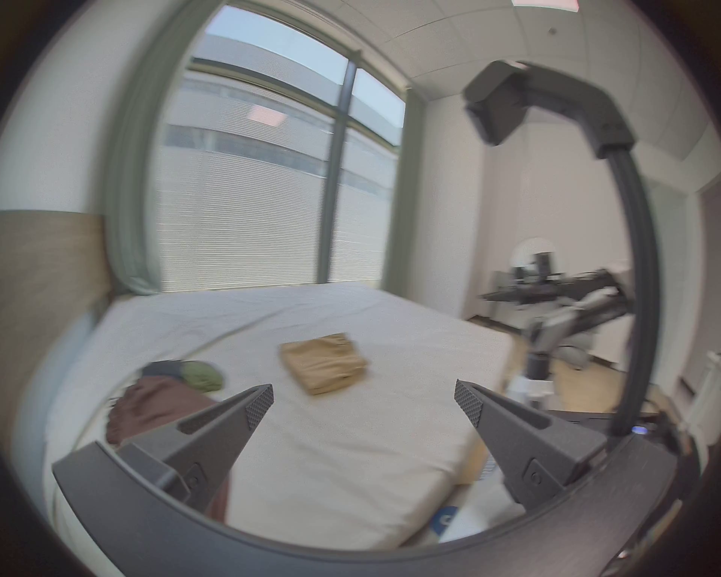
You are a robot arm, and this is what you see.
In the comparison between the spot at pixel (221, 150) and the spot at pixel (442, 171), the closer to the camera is the spot at pixel (221, 150).
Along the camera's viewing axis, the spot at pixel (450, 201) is one hundred ninety-nine centimetres out.
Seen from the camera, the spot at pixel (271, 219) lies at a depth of one hundred forty-two centimetres.
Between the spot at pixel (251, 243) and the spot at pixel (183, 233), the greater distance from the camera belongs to the spot at pixel (251, 243).
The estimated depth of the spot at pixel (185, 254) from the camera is one hundred two centimetres.
